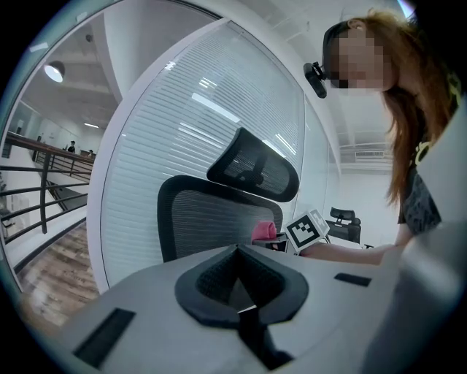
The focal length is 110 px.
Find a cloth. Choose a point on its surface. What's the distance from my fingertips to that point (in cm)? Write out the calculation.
Where the fingertips would meet: at (242, 238), depth ~ 11.0 cm
Cloth: at (264, 233), depth ~ 30.4 cm
Ahead = object depth - fingertip depth = 30.4 - 11.0 = 19.4 cm
Right of the fingertips ~ 8.0 cm
Down from the fingertips ~ 7.9 cm
Straight-line distance = sqrt(ahead**2 + right**2 + down**2) = sqrt(19.4**2 + 8.0**2 + 7.9**2) = 22.4 cm
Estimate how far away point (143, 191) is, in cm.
28.1
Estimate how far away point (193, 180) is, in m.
0.293
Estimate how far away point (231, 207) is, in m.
0.374
